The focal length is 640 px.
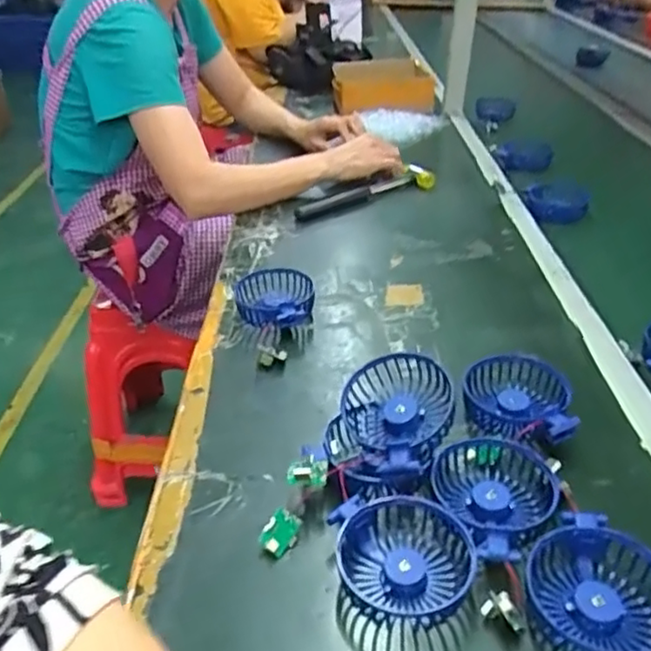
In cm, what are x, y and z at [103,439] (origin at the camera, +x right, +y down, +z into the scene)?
(-44.7, 22.8, 129.4)

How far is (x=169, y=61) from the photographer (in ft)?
3.089

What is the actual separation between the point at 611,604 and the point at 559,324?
12.50 inches

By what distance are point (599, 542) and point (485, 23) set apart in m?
2.662

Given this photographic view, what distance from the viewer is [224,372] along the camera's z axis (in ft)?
2.101

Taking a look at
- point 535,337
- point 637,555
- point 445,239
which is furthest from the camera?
point 445,239

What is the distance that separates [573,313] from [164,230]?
658 mm

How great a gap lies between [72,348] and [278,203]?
118.0 cm

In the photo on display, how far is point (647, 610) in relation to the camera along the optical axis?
0.396m

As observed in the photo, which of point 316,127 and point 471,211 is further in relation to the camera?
point 316,127

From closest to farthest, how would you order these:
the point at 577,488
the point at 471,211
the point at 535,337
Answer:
the point at 577,488 → the point at 535,337 → the point at 471,211

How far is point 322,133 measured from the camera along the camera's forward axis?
1.092 meters

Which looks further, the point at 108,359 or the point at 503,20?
the point at 503,20

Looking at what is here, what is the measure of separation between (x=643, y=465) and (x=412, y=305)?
29.0cm

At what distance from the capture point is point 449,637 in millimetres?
409

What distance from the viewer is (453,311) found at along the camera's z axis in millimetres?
703

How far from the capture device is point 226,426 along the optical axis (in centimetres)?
57.8

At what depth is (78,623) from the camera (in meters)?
0.290

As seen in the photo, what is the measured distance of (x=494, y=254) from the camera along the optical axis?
802 millimetres

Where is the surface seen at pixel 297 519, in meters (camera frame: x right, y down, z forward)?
(-0.021, 0.141, 0.469)

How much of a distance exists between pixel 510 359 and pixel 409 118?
747 mm

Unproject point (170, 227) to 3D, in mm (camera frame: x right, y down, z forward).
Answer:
(-256, -161, 1059)

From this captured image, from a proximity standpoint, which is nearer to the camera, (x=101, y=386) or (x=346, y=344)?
(x=346, y=344)
